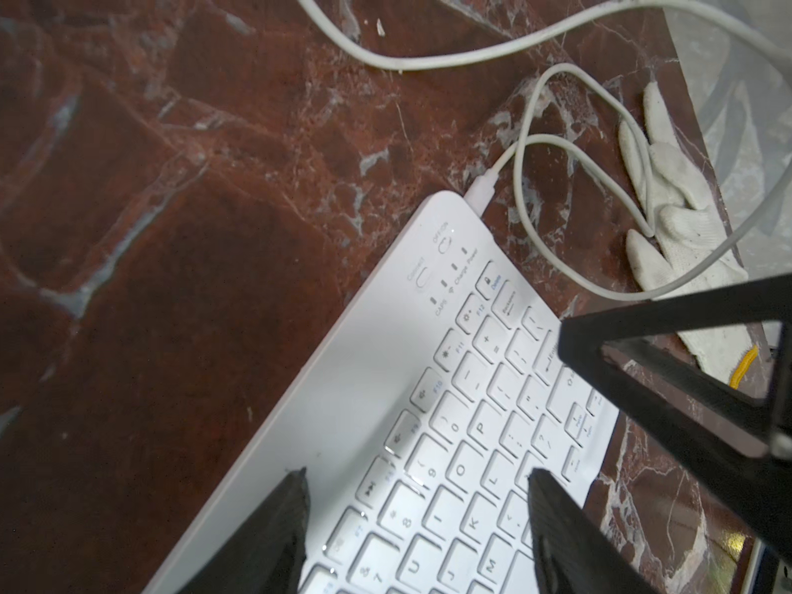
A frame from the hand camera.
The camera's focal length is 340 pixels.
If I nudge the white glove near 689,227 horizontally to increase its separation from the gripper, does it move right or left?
Right

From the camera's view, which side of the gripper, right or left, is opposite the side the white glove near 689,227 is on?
Left

